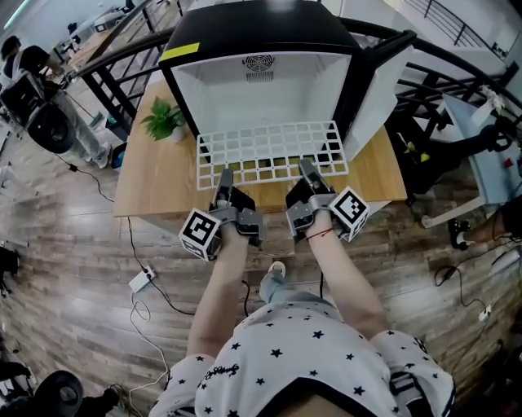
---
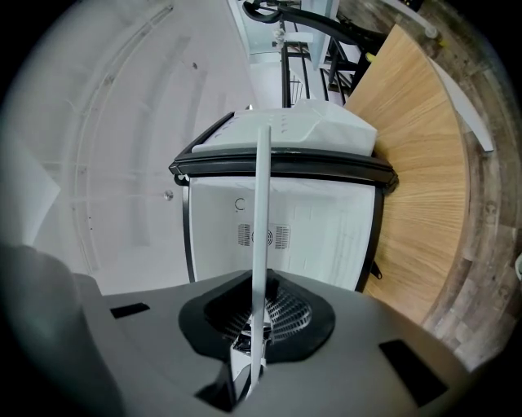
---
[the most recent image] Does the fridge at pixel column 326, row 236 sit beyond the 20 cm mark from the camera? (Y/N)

Y

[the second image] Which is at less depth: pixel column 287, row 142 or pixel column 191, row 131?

pixel column 287, row 142

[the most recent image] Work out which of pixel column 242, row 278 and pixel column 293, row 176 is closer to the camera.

pixel column 242, row 278

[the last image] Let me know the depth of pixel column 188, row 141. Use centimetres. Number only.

260.2

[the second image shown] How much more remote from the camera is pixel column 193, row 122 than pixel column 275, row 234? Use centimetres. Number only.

215.9

